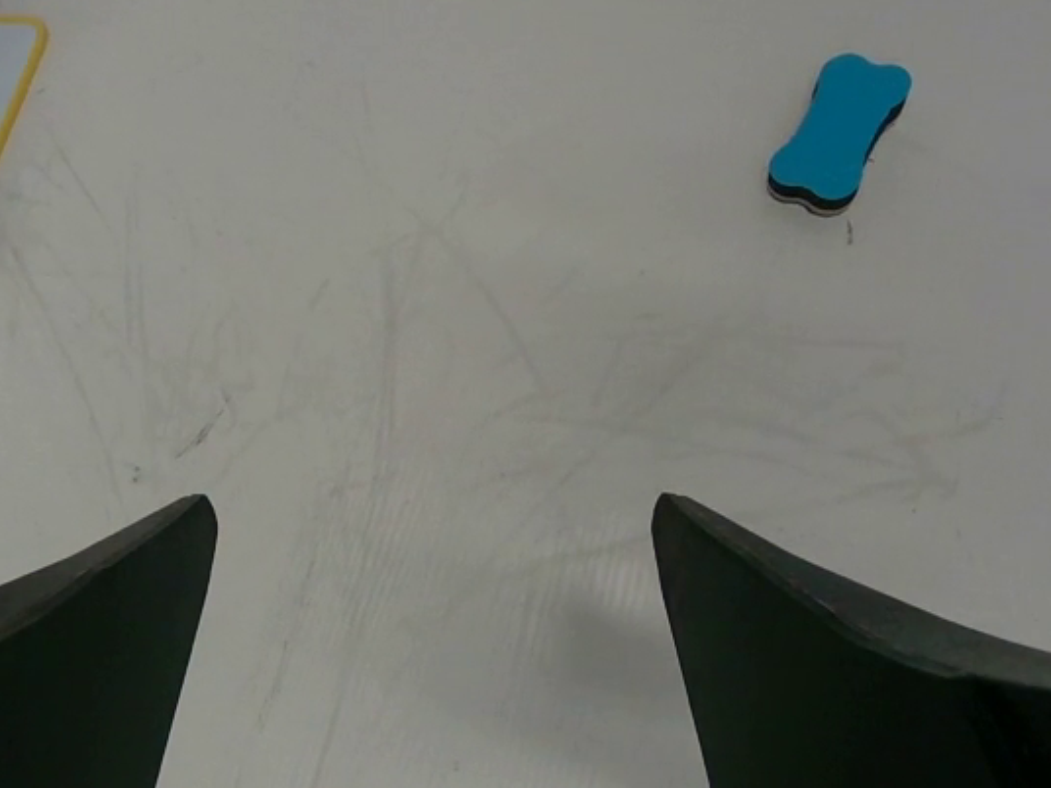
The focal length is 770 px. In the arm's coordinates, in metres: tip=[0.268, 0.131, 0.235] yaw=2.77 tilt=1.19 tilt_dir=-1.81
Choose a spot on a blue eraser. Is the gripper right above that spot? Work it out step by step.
Blue eraser: pixel (859, 95)
Spot straight below the gripper: (583, 595)
Gap right in the image ≈ 0.143 m
Gap up in the image ≈ 0.221 m
Image right, in the arm's axes = (cos(yaw), sin(yaw)) = (cos(2.77), sin(2.77)) = (-0.932, 0.363)
Image up, in the arm's axes = (-sin(yaw), cos(yaw)) = (-0.363, -0.932)
Move = gap right · image right + gap up · image up = 0.143 · (-0.932, 0.363) + 0.221 · (-0.363, -0.932) = (-0.213, -0.154) m
Target = tip + move = (0.268, 0.131) + (-0.213, -0.154) = (0.055, -0.023) m
Length of the move = √((-0.213)² + (-0.154)²) = 0.263 m
Lined up (within 0.02 m)? 0.263 ≥ 0.02, so no
